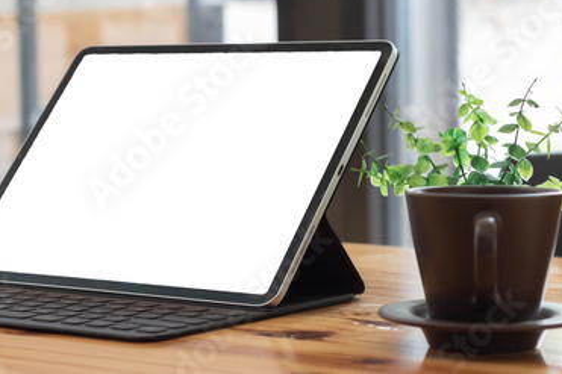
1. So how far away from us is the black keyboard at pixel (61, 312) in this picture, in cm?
118.9 centimeters
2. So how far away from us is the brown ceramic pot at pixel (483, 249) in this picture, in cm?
103.7 centimeters
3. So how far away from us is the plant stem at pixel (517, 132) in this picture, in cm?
114.5 centimeters
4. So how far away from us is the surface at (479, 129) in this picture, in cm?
112.9 centimeters
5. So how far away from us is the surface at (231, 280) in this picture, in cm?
121.1 centimeters
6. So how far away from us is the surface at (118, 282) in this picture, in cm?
125.4 centimeters
